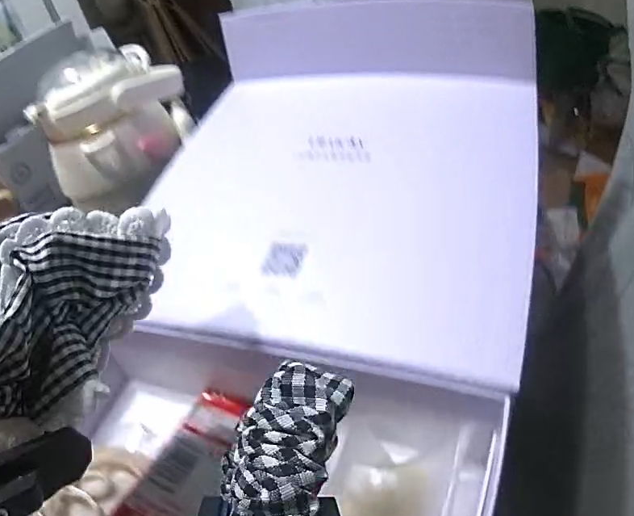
From the camera, how far is the point at 228,418? -> 22.9 centimetres
Which one is closer to the lens, the point at 569,145 or the point at 503,366, in this image? -> The point at 503,366
Work out how far the point at 386,339 is from the camera's viewpoint. -> 19.4 centimetres
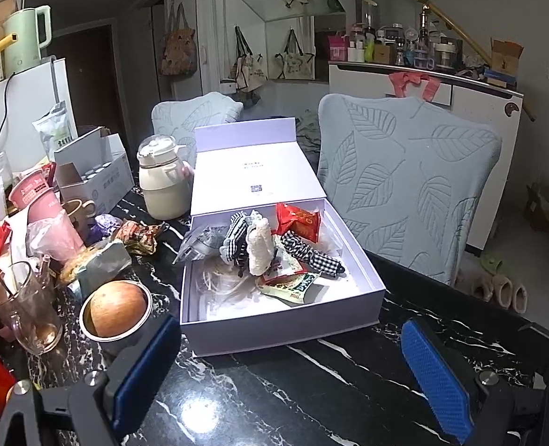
From the camera, how far is the point at 491,191? -> 124.4 centimetres
Which one is closer to the lens, the point at 391,417 or the point at 526,152, in this image? -> The point at 391,417
Work out how far the point at 494,170 is from the camera's viewpoint. -> 119.0 centimetres
